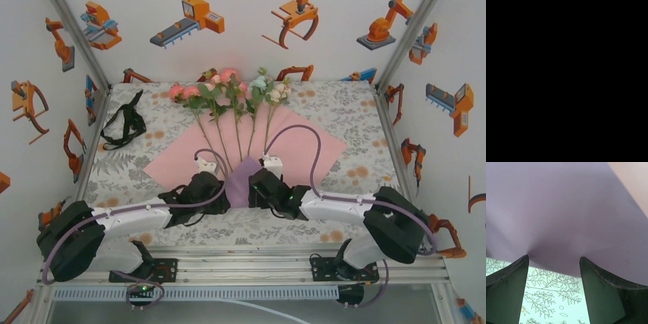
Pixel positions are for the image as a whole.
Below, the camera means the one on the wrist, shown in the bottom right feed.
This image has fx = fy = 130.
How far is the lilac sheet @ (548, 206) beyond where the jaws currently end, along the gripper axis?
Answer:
About 6.2 centimeters, forward only.
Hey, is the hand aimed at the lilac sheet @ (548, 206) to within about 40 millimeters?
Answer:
yes
